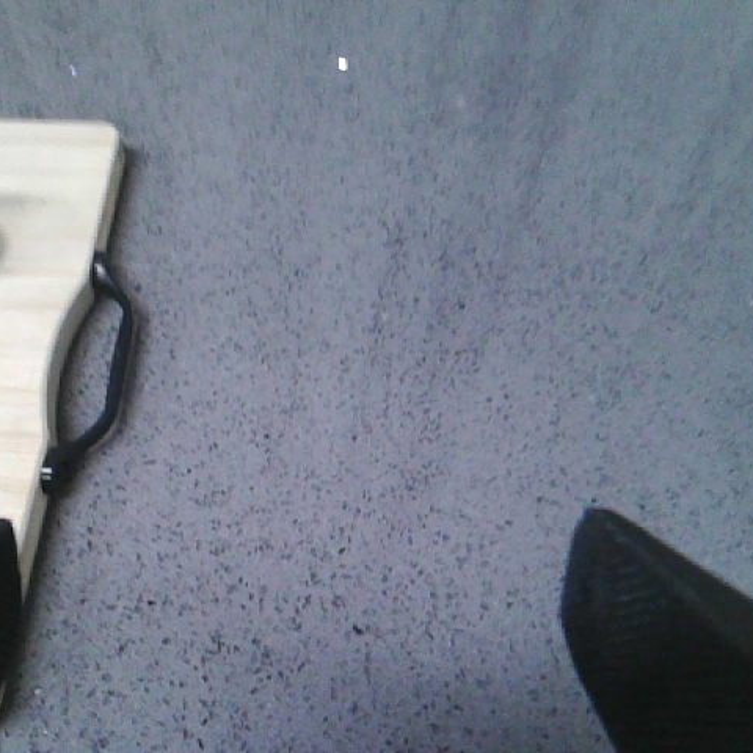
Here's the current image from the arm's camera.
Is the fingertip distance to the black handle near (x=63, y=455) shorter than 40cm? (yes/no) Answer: yes
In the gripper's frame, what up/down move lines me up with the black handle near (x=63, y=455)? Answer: down by 6.3cm
